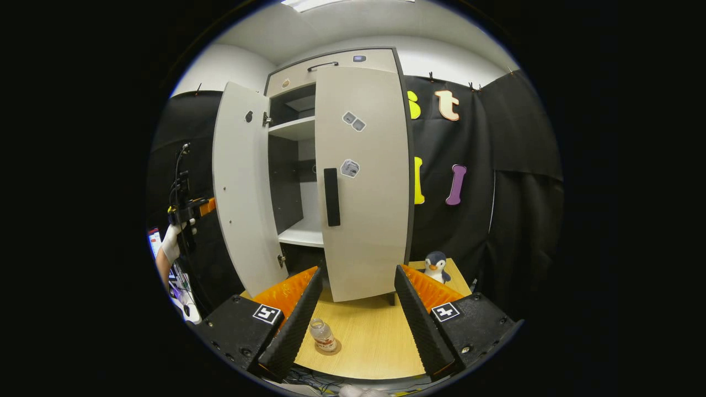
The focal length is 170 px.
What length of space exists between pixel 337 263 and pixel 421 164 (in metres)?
0.887

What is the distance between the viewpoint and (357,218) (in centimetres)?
43.5

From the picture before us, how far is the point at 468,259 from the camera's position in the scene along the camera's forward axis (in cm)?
107.5

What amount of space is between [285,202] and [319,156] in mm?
431

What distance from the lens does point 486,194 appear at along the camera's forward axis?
3.048ft

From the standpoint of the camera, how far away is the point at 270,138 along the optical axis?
53.3 centimetres

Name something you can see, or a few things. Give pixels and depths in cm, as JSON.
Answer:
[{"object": "cabinet", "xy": [308, 182], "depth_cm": 85.3}]

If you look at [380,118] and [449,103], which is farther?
[449,103]

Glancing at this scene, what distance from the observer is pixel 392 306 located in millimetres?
558

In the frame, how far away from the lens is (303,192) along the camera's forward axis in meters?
0.866

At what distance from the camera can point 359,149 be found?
38.0 centimetres

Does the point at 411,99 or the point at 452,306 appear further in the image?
the point at 411,99

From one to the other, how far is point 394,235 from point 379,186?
0.163 metres

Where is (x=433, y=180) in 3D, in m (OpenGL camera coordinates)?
(0.532, 0.241, -1.002)

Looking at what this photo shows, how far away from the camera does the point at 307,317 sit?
0.092m

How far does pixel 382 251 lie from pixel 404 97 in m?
0.527

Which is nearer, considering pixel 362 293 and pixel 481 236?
pixel 362 293

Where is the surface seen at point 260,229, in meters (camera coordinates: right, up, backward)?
(-0.344, -0.075, -0.546)
